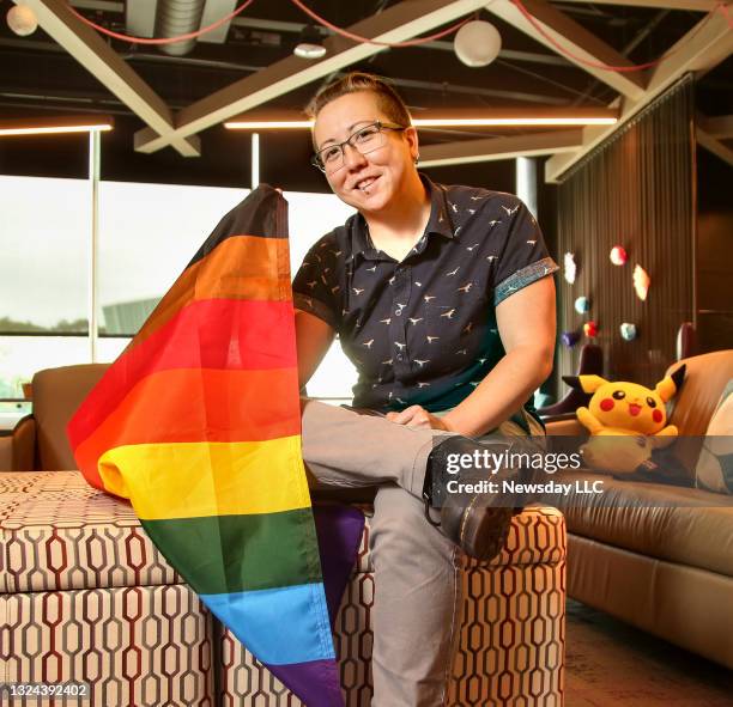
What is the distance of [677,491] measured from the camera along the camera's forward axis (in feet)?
7.96

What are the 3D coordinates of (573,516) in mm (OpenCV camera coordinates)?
(714, 563, 2852)

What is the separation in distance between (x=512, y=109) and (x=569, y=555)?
460 cm

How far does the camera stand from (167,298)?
1.61 m

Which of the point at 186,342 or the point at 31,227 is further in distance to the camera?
the point at 31,227

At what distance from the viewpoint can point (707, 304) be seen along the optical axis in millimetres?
6465

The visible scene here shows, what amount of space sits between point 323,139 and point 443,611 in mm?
1039

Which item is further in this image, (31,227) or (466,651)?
(31,227)

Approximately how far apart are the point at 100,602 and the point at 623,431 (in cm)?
224

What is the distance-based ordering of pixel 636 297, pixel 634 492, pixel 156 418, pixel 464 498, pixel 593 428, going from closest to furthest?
pixel 464 498 → pixel 156 418 → pixel 634 492 → pixel 593 428 → pixel 636 297

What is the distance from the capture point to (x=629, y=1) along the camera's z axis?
202 inches

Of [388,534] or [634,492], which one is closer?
[388,534]

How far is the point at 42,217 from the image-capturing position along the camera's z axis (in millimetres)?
8617

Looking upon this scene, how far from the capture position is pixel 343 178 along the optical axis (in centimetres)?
178

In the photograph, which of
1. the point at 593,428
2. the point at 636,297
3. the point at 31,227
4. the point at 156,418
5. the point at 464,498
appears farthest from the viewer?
the point at 31,227

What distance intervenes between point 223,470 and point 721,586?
4.24 feet

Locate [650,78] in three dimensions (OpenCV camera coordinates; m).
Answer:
(2.27, -2.20, 6.60)

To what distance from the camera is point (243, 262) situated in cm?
161

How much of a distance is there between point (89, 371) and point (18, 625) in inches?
73.2

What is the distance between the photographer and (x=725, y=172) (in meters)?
7.18

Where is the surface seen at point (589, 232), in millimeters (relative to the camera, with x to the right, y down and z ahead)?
(2225, -1205, 8219)

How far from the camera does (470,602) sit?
1.47 m

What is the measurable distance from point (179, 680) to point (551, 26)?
5.10 m
